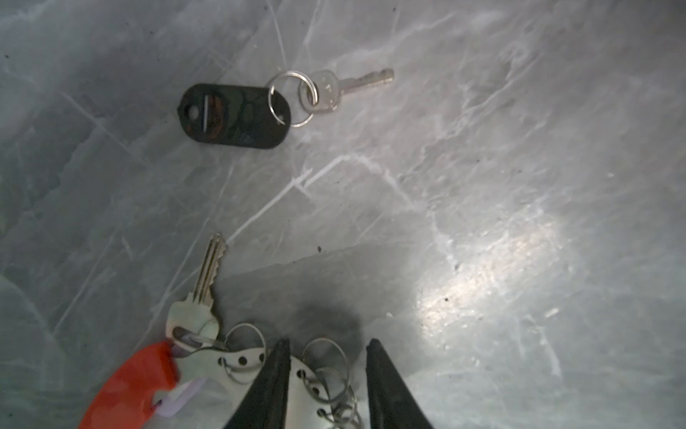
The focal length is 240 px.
1. Does nudging the lilac tag at (181, 399) toward the right edge of the picture mean closing in on the small silver key at (329, 91) sideways?
Options: no | yes
yes
2. To push the small silver key at (329, 91) toward the lilac tag at (181, 399), should I put my hand on the right or left side of the small silver key at (329, 91), as seen from the camera?
Options: right | left
right
3. Would cropping away the right half of this picture keep the black tag at (234, 115) in view?
Options: yes | no
yes
4. Which way should the wrist camera pan, right or left, to push the black tag at (234, 115) out of the image soonest?
Options: right | left
right
